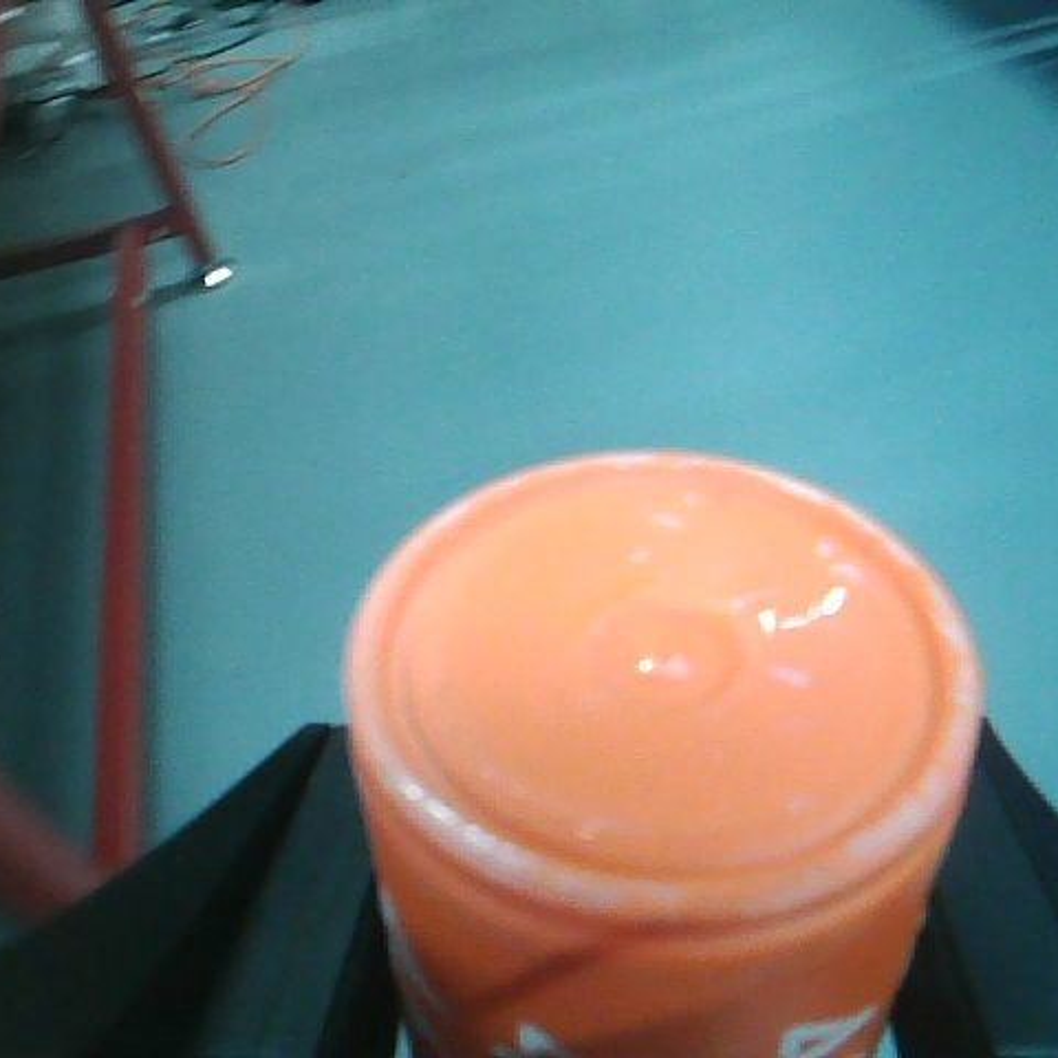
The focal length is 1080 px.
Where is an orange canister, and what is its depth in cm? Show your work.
Position in the image: (664, 662)
Edge pixels: (353, 754), (973, 754)
Span in the image = 973 - 353 = 620 px
Real span ≈ 5.4 cm
Depth = focal length · real span / span in the image = 1080 · 5.4 / 620 = 9.4 cm
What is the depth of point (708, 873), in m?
0.086
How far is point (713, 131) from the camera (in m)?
2.084
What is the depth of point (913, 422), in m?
1.533
